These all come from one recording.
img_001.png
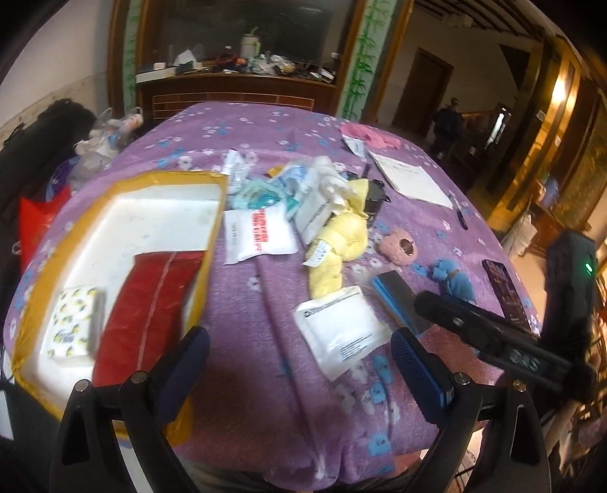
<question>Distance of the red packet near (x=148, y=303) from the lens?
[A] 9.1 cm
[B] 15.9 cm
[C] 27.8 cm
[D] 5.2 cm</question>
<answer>B</answer>
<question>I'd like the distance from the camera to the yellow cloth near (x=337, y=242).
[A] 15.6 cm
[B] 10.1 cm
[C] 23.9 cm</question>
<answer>C</answer>
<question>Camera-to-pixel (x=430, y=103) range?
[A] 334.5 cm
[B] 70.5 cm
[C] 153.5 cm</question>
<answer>A</answer>
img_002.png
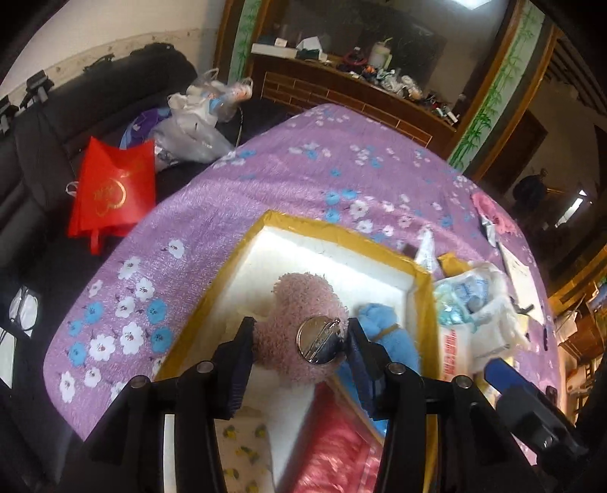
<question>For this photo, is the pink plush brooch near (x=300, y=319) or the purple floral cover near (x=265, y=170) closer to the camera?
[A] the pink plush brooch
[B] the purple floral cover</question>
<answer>A</answer>
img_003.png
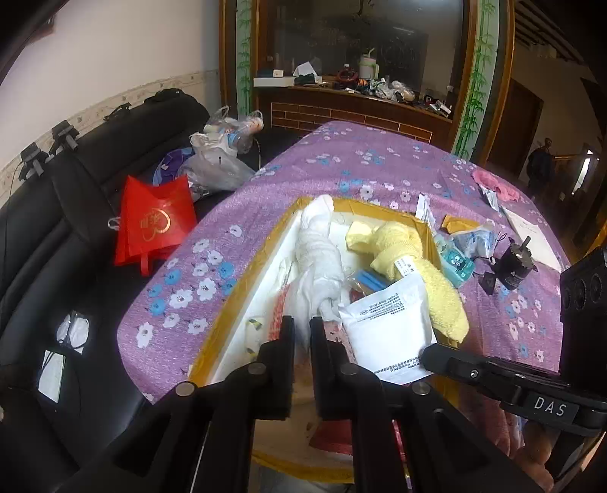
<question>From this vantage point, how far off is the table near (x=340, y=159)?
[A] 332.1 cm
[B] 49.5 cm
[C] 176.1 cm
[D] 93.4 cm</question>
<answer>B</answer>
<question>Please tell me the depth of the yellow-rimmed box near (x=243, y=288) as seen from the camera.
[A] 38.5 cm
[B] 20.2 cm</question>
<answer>B</answer>
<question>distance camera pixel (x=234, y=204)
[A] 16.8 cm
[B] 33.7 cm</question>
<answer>B</answer>
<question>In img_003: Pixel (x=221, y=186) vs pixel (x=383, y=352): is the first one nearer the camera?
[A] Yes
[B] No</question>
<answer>B</answer>
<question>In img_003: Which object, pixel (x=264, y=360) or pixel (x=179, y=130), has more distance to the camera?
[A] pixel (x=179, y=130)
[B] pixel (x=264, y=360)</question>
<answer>A</answer>
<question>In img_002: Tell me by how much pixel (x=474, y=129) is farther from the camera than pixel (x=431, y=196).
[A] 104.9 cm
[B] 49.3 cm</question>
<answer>B</answer>
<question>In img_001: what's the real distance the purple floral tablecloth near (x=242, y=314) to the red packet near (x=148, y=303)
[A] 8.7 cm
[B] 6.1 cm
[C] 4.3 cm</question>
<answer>A</answer>
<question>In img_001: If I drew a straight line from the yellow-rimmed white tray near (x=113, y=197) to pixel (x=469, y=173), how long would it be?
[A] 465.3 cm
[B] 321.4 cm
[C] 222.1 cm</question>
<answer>B</answer>
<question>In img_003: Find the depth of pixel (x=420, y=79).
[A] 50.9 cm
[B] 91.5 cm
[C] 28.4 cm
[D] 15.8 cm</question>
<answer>B</answer>
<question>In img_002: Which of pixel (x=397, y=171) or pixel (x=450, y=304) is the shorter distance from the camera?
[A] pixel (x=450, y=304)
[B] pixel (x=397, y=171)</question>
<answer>A</answer>
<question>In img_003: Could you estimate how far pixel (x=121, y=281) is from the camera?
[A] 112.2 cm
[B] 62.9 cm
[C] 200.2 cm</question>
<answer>B</answer>
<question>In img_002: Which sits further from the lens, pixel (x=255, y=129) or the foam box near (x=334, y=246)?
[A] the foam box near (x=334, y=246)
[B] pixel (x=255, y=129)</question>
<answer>B</answer>
